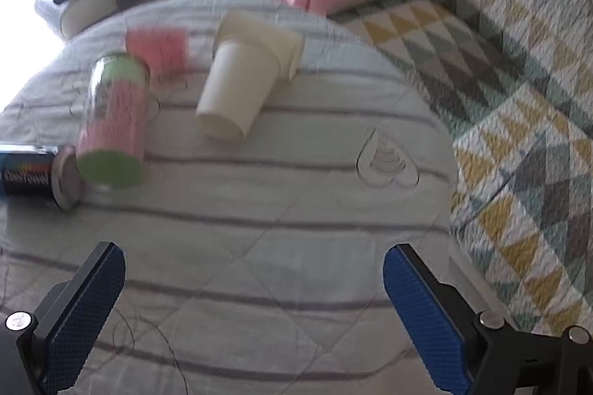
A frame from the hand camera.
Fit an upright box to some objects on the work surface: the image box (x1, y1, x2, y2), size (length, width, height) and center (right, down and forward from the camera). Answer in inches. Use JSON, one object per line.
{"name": "pink and green container", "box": [76, 53, 150, 188], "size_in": [5.2, 2.3, 2.5], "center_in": [-6.7, -2.9, 12.4]}
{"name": "white cup", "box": [196, 36, 281, 141], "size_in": [3.5, 2.4, 2.4], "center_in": [-2.2, -3.8, 13.1]}

